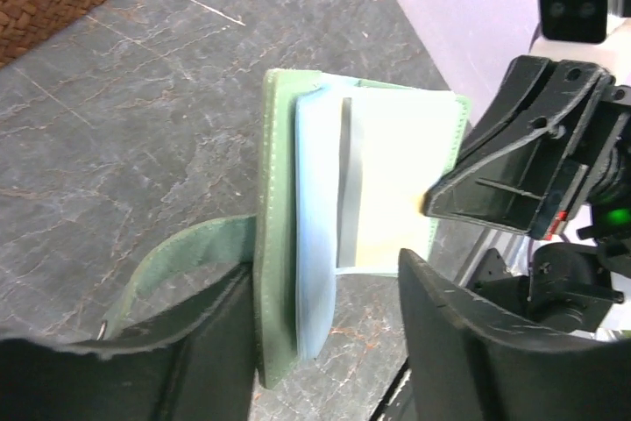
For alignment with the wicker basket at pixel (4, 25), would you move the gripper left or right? Left
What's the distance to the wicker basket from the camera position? 211 millimetres
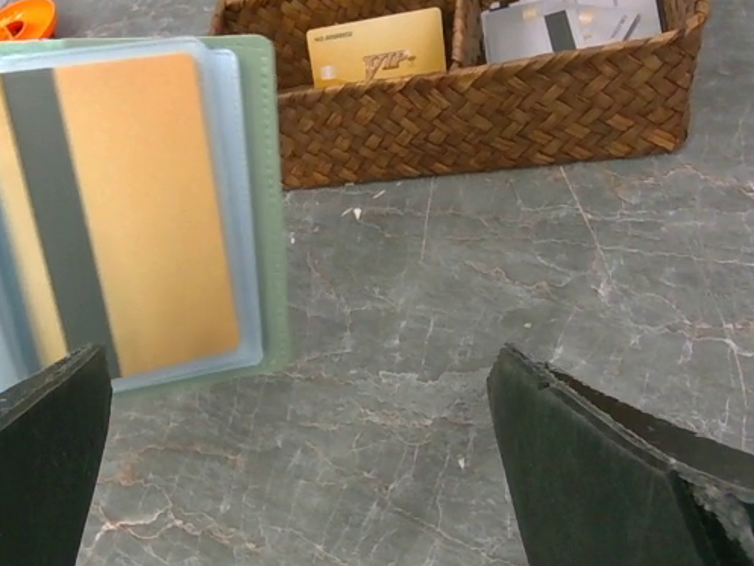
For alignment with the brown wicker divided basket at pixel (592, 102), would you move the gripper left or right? Right
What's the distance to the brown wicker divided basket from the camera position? 317 millimetres
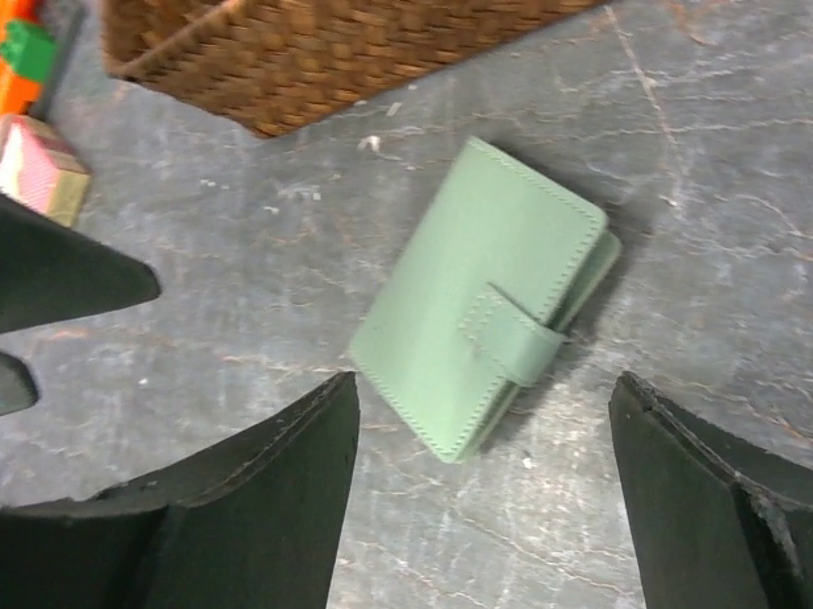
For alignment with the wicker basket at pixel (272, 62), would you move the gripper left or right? Left
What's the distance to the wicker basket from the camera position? 231 millimetres
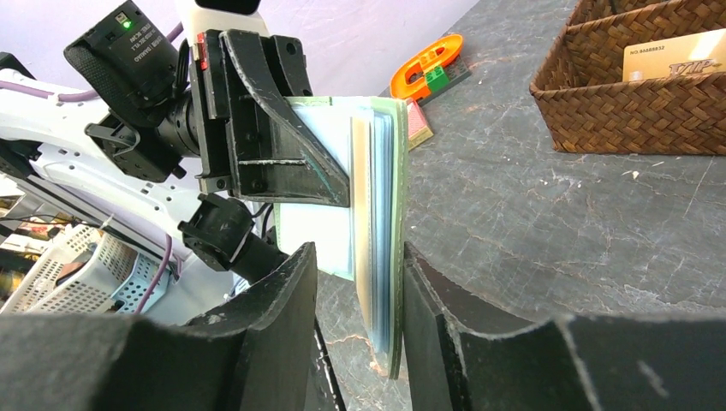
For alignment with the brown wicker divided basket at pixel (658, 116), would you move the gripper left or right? Right
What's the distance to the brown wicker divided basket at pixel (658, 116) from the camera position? 278 millimetres
